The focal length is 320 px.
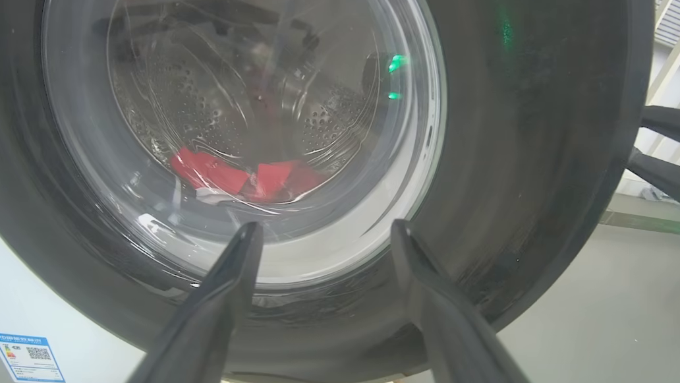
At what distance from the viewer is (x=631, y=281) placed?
1.022 meters

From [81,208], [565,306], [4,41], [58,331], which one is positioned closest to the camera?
[4,41]

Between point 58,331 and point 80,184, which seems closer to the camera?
point 80,184

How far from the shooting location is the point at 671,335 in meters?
0.837

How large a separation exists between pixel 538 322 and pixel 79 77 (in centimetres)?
97.8

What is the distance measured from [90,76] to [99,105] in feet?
0.090

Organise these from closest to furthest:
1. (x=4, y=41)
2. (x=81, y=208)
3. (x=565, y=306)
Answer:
(x=4, y=41)
(x=81, y=208)
(x=565, y=306)

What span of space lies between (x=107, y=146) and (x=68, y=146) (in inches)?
1.23

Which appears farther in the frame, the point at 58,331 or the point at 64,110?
the point at 58,331

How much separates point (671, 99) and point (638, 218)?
51.5cm

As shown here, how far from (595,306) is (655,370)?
191 millimetres

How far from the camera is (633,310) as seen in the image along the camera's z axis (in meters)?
0.900

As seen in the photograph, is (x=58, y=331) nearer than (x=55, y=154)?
No

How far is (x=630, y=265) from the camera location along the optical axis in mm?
1099

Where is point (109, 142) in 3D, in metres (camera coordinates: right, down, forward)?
(-0.222, -0.046, 0.293)

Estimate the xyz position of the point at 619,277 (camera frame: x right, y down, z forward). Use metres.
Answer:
(0.883, 0.274, 1.025)

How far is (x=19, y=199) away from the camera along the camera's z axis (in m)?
0.247

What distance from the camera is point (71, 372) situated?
41.2 cm

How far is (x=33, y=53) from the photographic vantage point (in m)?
0.226

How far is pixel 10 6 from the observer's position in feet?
0.654

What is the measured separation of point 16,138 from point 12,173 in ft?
0.098

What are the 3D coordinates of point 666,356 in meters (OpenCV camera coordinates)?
(0.784, 0.398, 0.764)

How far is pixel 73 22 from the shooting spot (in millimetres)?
232
